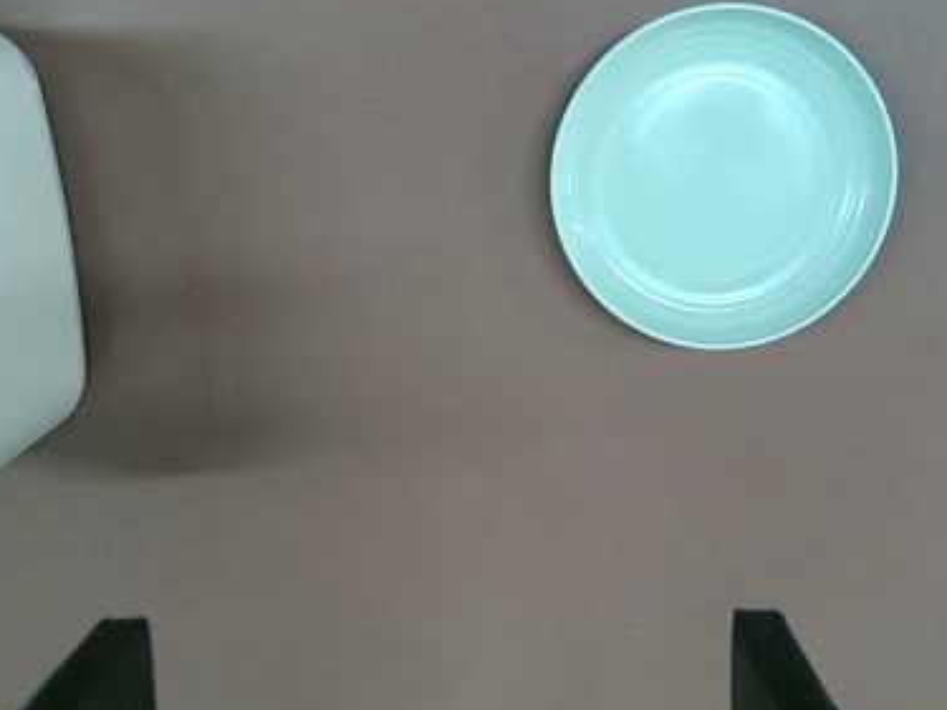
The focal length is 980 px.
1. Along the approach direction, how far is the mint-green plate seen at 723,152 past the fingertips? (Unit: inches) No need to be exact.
16
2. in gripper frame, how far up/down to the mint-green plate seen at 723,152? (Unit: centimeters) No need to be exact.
9 up
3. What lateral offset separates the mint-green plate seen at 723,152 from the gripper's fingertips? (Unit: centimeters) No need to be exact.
13 right
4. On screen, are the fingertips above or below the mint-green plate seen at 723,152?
below
